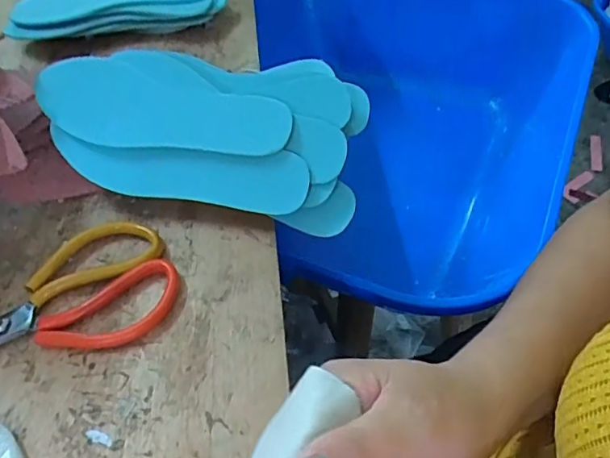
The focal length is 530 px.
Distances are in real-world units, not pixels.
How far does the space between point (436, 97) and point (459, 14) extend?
13.4 centimetres

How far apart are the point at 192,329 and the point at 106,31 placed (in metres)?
0.391

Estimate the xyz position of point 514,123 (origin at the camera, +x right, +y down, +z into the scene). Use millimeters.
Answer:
(330, -166, 830)

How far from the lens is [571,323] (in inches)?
11.47

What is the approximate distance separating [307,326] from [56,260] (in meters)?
0.736

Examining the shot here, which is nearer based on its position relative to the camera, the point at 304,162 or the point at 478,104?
the point at 304,162

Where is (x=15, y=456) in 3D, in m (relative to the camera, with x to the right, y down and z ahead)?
(-0.178, 0.140, 0.323)

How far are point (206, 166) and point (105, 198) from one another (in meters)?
0.103

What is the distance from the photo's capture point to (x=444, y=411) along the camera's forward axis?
0.712ft

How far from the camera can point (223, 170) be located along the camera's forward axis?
416 mm

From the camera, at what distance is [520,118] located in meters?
0.825

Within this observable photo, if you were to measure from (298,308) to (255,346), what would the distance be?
0.736 metres

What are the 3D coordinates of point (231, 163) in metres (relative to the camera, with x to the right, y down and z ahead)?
(-0.058, -0.052, 0.414)

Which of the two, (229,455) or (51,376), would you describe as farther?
(51,376)

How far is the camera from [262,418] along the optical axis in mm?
330

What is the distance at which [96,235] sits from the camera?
0.415 meters

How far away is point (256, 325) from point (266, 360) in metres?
0.029

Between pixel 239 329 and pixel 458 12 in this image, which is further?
pixel 458 12

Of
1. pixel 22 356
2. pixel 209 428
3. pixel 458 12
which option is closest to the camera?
pixel 209 428

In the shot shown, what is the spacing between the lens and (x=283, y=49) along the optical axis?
1009 mm

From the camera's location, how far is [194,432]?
1.079ft

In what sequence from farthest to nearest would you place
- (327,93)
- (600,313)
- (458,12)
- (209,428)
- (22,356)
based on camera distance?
1. (458,12)
2. (327,93)
3. (22,356)
4. (209,428)
5. (600,313)

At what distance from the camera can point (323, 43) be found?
3.222 ft
